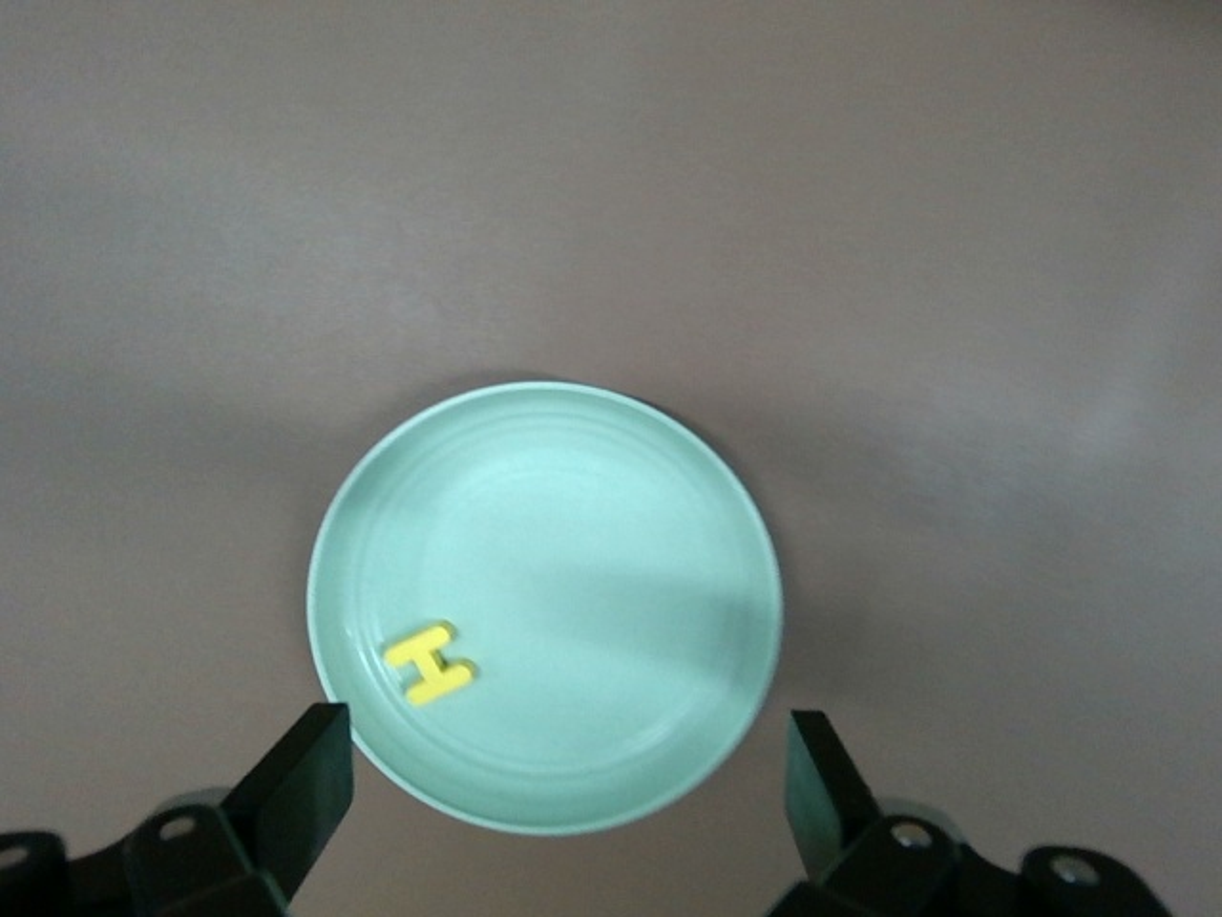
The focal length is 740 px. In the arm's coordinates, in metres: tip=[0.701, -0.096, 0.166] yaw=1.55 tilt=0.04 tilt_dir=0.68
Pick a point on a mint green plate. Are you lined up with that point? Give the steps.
Mint green plate: at (558, 520)
Spot straight below the gripper: (583, 560)
Error right in the picture ≈ -0.010 m
Error up in the picture ≈ 0.019 m
Picture right, in the arm's axes = (cos(yaw), sin(yaw)) = (cos(1.55), sin(1.55)) = (0.021, 1.000)
Picture up, in the arm's axes = (-sin(yaw), cos(yaw)) = (-1.000, 0.021)
Move = error right · picture right + error up · picture up = -0.010 · (0.021, 1.000) + 0.019 · (-1.000, 0.021) = (-0.019, -0.010) m
New position = tip + move = (0.701, -0.096) + (-0.019, -0.010) = (0.682, -0.106) m
Length of the move = √((-0.019)² + (-0.010)²) = 0.021 m
Lined up (within 0.02 m)? 0.021 ≥ 0.02, so no
